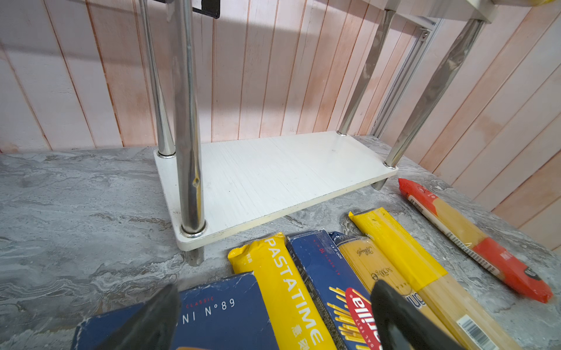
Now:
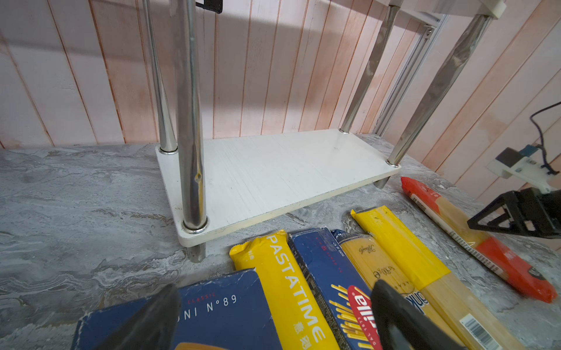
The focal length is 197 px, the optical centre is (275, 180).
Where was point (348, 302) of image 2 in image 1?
[346, 304]
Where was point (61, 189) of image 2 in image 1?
[59, 193]
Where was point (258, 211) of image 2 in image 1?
[256, 214]
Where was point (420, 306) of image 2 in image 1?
[417, 308]
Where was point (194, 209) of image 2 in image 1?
[192, 213]
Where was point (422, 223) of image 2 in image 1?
[419, 224]
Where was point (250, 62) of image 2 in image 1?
[248, 66]
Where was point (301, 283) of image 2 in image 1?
[300, 286]
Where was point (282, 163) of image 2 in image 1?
[280, 166]
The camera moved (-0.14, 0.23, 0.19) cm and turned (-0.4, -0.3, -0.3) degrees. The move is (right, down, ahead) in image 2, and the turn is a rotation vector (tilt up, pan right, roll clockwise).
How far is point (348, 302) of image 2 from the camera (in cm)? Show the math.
Match in image 1: (346, 304)
Lens distortion: small, but non-square pixels can throw off triangulation
Depth ≈ 22.9 cm
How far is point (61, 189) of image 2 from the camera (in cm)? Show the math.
Match in image 1: (59, 193)
Lens distortion: small
Corrected for the turn = (59, 193) rotated by (0.4, 0.3, 0.3) degrees = (61, 190)
Shift in y = 190 - 189 = 1 px, too small to triangulate
Depth ≈ 30.6 cm
